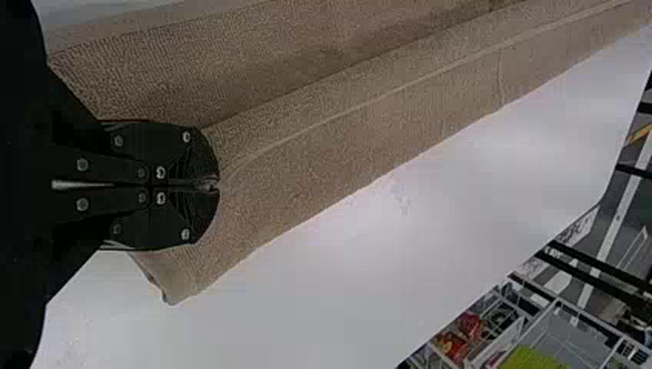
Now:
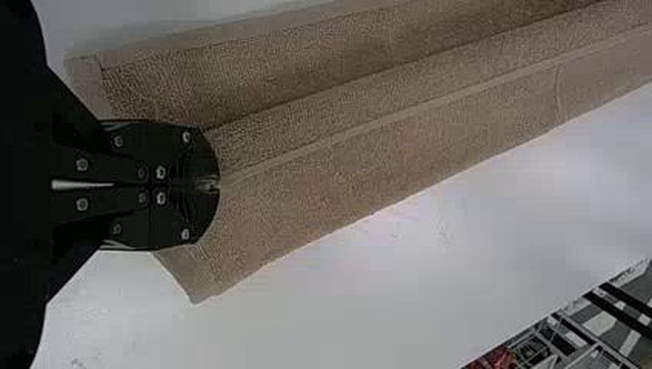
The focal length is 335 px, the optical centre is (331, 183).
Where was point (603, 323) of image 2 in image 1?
[561, 282]
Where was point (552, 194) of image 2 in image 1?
[498, 153]
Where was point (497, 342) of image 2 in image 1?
[464, 306]
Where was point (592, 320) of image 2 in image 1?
[552, 280]
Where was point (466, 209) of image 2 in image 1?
[417, 173]
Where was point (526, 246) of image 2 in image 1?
[480, 207]
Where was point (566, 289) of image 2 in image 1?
[523, 247]
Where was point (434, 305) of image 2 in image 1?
[397, 275]
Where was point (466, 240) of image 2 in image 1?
[421, 205]
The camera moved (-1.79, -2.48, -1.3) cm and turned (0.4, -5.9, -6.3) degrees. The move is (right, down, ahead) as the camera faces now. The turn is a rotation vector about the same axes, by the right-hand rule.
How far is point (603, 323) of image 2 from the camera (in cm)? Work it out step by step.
Same point in image 1: (561, 282)
Lens distortion: small
With the camera's turn undone = (561, 282) rotated by (-0.4, 5.9, 6.3) degrees = (602, 321)
Disparity in y = 321 - 323 = -2 px, too small to triangulate
Depth by eye ≈ 394.6 cm
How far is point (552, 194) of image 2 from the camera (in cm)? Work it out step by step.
Same point in image 1: (498, 153)
Lens distortion: small
With the camera's turn undone = (498, 153) rotated by (-0.4, 5.9, 6.3) degrees = (546, 175)
Disparity in y = 175 - 194 = -19 px
Pixels from centre = 175 - 183 = -8 px
Depth = (focal length * move down - pixels from centre * move ahead) / disparity = (335 * (-2.48) - (-8) * (-1.3)) / (-19) = (-830.8 - 10.4) / (-19) = -841.2 / (-19) = 44.3 cm
